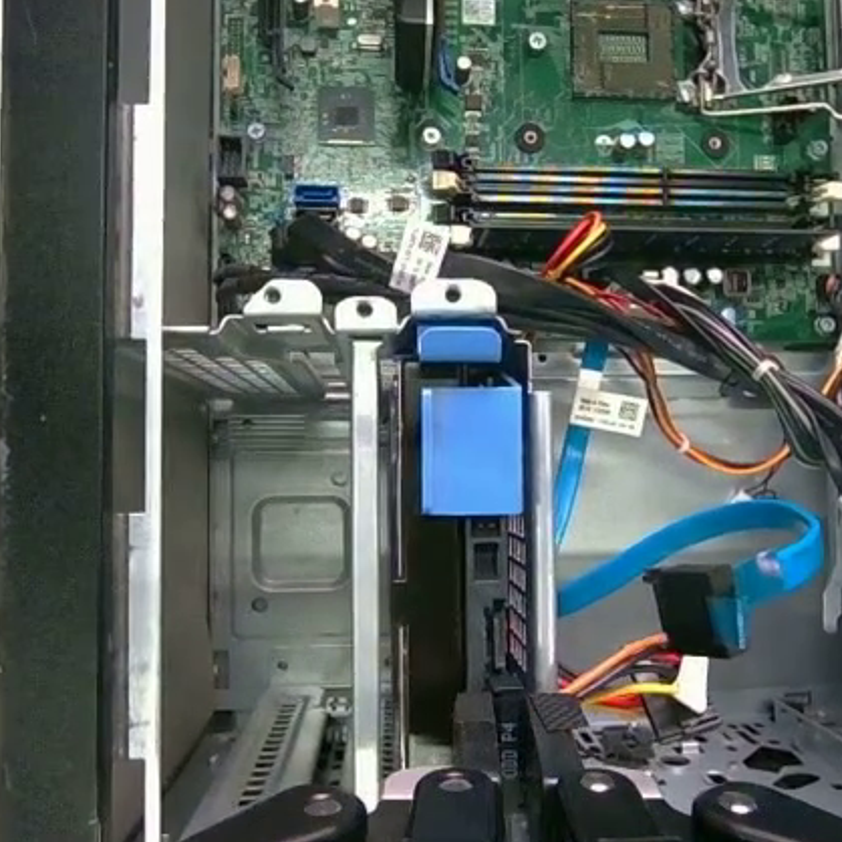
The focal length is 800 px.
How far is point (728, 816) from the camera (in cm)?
10.5
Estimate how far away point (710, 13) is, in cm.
32.1
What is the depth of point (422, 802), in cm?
10.7
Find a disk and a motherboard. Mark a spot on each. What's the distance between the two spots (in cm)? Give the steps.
Disk: pixel (470, 454), depth ≈ 16.4 cm
Motherboard: pixel (627, 71), depth ≈ 32.0 cm
Difference across the image ≈ 16.2 cm
Depth difference = 32.0 - 16.4 = 15.6 cm
Straight-line distance = √(difference across the image² + depth difference²) = √(16.2² + 15.6²) = 22.5 cm
